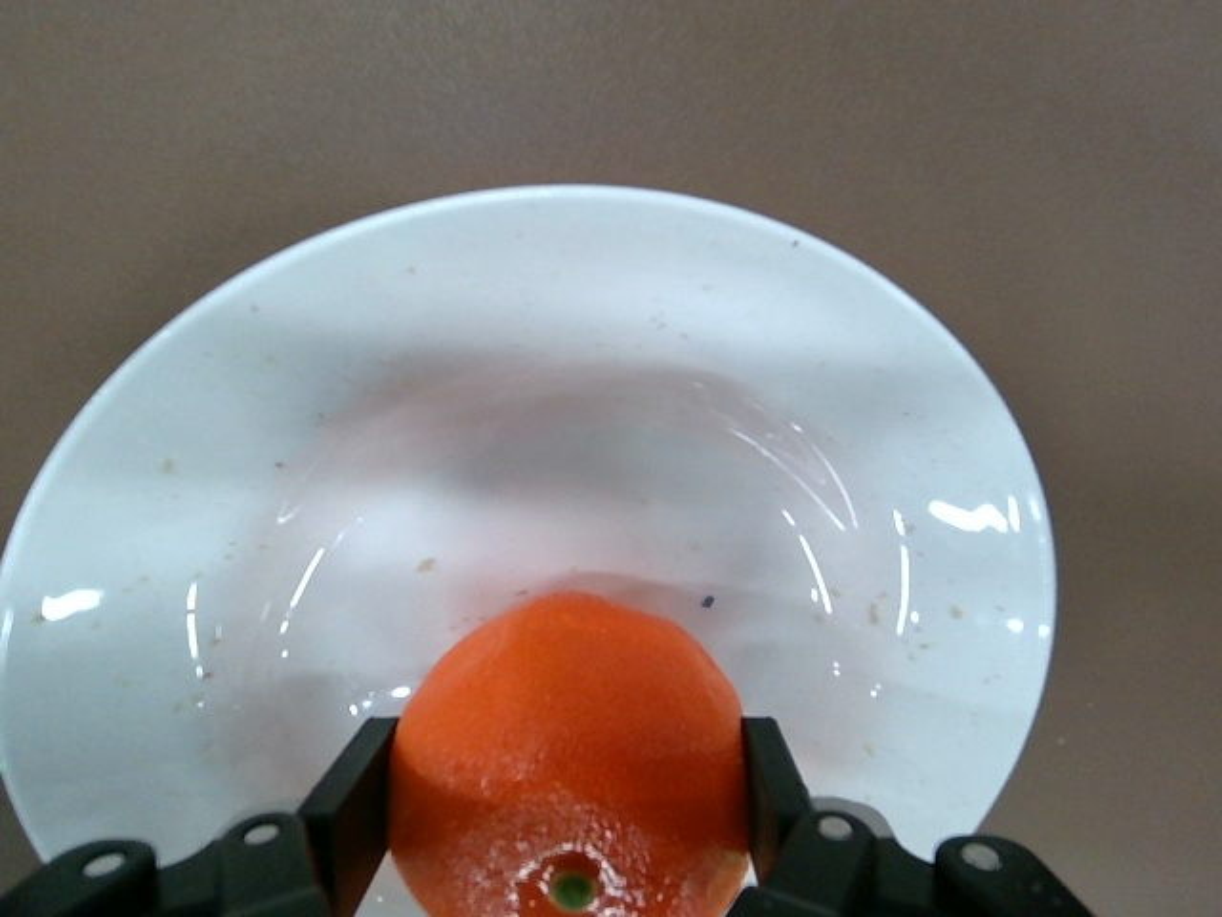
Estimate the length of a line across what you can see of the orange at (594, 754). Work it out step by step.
Physical size ≈ 6.5 cm
Endpoints: (394, 754), (743, 754)
Size in pixels = 743 - 394 = 349 px
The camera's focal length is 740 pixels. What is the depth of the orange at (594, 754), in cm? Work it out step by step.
Depth = focal length · physical size / size in pixels = 740 · 6.5 / 349 = 13.8 cm
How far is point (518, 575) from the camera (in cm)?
17.5
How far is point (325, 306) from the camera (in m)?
0.129
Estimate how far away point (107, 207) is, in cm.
14.0
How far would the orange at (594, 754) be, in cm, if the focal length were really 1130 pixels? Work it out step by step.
Depth = focal length · physical size / size in pixels = 1130 · 6.5 / 349 = 21.0 cm
